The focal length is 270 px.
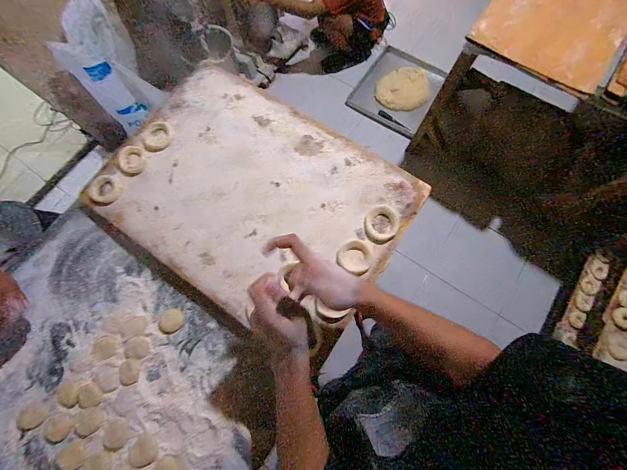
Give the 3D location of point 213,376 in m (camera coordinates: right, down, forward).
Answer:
(-0.186, 0.263, 0.491)

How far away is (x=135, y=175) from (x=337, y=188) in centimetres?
43.3

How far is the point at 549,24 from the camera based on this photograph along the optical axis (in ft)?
3.45

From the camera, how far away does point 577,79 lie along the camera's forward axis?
949 mm

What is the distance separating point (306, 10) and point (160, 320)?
1.94 metres

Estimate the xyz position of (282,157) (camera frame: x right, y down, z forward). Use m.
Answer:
(-0.067, -0.166, 0.566)

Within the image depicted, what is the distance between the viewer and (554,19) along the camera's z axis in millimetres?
1032

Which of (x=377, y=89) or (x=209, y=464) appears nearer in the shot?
(x=209, y=464)

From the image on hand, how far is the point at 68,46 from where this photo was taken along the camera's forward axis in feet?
3.72

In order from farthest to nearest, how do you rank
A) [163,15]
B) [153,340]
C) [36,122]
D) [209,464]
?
[36,122]
[163,15]
[153,340]
[209,464]

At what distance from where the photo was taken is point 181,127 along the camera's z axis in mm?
599

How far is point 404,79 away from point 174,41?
4.465 feet

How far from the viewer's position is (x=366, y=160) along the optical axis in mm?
549

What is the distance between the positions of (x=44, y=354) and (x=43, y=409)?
0.09m

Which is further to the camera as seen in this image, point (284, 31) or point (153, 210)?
point (284, 31)

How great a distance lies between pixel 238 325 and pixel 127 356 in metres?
0.21

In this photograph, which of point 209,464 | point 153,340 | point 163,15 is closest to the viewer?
point 209,464

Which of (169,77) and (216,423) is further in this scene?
(169,77)

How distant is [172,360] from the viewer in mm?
498

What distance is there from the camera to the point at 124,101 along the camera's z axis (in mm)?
1346

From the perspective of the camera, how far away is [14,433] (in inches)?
18.35

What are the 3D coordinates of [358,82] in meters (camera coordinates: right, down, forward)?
(0.298, -1.001, 1.747)

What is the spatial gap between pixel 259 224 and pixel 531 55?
1.44 m
